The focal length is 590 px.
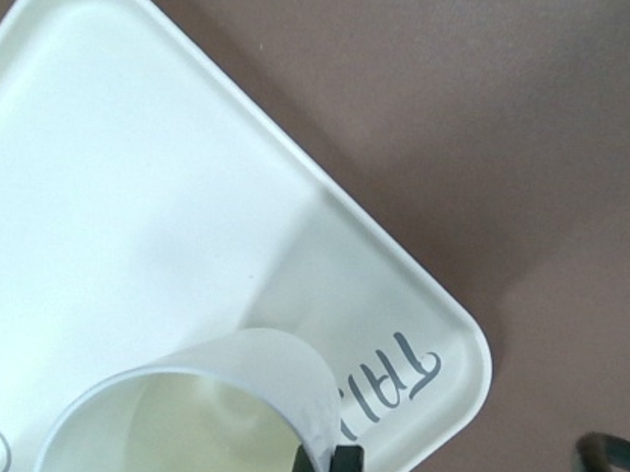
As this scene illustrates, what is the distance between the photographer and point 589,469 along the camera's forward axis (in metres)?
0.153

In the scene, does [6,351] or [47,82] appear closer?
[47,82]

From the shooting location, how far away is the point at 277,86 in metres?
0.217

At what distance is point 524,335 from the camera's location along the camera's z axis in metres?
0.222

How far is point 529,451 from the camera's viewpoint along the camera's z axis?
23.3 centimetres

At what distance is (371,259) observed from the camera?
221 millimetres

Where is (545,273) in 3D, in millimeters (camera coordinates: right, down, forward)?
(88, 14, 216)

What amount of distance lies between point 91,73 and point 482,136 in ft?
0.470

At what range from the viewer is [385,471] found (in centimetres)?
23.1

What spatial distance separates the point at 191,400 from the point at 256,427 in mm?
26

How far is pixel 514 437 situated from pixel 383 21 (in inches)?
6.73

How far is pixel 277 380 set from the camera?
0.165 m

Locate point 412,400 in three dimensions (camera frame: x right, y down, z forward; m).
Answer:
(0.039, 0.066, 0.231)

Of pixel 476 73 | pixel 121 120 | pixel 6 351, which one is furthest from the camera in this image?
pixel 6 351

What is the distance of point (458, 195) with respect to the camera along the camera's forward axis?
8.46 inches

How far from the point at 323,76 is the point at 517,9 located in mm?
71

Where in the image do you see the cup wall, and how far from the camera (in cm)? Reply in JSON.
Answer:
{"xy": [170, 459], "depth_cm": 19.4}

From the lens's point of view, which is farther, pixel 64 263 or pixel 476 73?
pixel 64 263

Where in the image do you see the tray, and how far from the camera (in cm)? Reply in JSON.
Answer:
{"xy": [109, 200], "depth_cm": 23.3}
